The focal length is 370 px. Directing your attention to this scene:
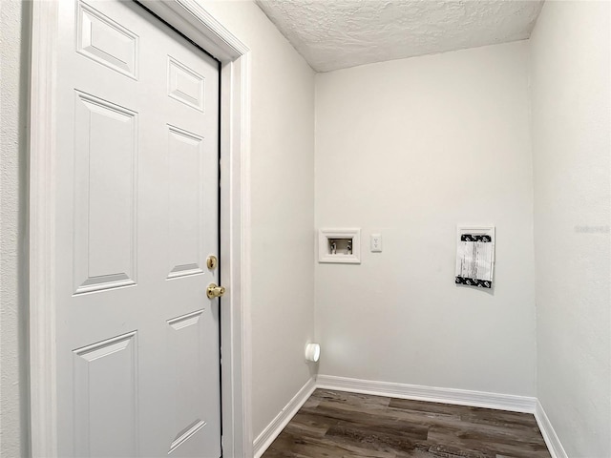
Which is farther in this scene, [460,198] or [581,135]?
[460,198]

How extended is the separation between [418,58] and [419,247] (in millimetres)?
1336

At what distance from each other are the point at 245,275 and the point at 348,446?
1.10 m

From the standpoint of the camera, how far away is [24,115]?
35.8 inches

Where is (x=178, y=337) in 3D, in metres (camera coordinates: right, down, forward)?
(-0.53, 0.45, 1.54)

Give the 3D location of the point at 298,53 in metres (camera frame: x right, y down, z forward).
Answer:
(-0.05, -1.21, 2.55)

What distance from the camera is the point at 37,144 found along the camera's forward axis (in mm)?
912

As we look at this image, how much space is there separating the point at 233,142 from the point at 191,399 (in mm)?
1183

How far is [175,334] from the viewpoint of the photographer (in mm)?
1521

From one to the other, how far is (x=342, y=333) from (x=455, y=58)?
2107mm

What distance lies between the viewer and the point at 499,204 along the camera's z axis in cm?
244

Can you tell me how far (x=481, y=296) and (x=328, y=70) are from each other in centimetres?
197

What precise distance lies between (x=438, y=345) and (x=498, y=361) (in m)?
0.38

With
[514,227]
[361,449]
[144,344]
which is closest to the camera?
[144,344]

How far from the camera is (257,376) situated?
1.97 meters

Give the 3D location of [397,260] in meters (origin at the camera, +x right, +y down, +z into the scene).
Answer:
(0.66, 0.22, 2.66)

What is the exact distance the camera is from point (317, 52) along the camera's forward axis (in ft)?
8.40

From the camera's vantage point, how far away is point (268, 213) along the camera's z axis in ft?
6.95

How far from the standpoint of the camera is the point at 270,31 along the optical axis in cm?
213

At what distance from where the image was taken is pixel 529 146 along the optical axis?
7.84 feet

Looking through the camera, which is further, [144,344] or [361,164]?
[361,164]

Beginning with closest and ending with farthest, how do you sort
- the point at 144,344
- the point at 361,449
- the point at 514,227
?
the point at 144,344
the point at 361,449
the point at 514,227

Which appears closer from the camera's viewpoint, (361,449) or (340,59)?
(361,449)
